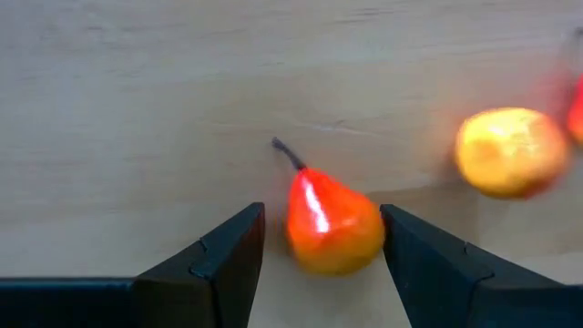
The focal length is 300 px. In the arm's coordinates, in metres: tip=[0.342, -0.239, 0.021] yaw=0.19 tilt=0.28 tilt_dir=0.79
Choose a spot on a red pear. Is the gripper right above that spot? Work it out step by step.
Red pear: pixel (332, 223)
Spot straight below the gripper: (320, 217)
Error right in the picture ~ -0.002 m
Error up in the picture ~ 0.006 m, after correcting for the viewing angle (in raw pixels, the point is below the landing spot)
Picture right, in the arm's axes = (cos(yaw), sin(yaw)) = (cos(0.19), sin(0.19)) = (0.982, 0.189)
Picture up, in the arm's axes = (-sin(yaw), cos(yaw)) = (-0.189, 0.982)
Move = error right * picture right + error up * picture up = -0.002 * (0.982, 0.189) + 0.006 * (-0.189, 0.982) = (-0.003, 0.006) m
New position = tip + move = (0.342, -0.239) + (-0.003, 0.006) = (0.339, -0.233) m
Length of the move = sqrt((-0.003)**2 + 0.006**2) = 0.007 m
Lined up (within 0.02 m)? 0.007 < 0.02, so yes
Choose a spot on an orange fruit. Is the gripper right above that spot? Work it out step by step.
Orange fruit: pixel (510, 151)
Spot straight below the gripper: (320, 217)
Error right in the picture ~ 0.054 m
Error up in the picture ~ 0.027 m
Picture right, in the arm's axes = (cos(yaw), sin(yaw)) = (cos(0.19), sin(0.19)) = (0.982, 0.189)
Picture up, in the arm's axes = (-sin(yaw), cos(yaw)) = (-0.189, 0.982)
Move = error right * picture right + error up * picture up = 0.054 * (0.982, 0.189) + 0.027 * (-0.189, 0.982) = (0.048, 0.037) m
New position = tip + move = (0.342, -0.239) + (0.048, 0.037) = (0.390, -0.202) m
Length of the move = sqrt(0.048**2 + 0.037**2) = 0.061 m
Lined up (within 0.02 m)? 0.061 >= 0.02, so no
